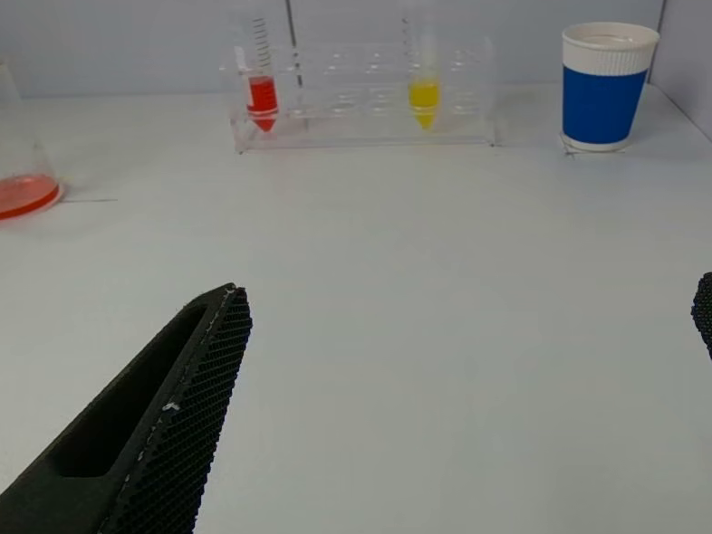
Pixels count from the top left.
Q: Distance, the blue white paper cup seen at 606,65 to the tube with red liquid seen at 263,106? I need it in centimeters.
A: 29.5
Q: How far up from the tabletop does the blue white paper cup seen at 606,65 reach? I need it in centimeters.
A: 9.2
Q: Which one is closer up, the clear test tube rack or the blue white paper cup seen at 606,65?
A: blue white paper cup
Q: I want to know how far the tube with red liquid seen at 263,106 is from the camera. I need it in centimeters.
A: 52.7
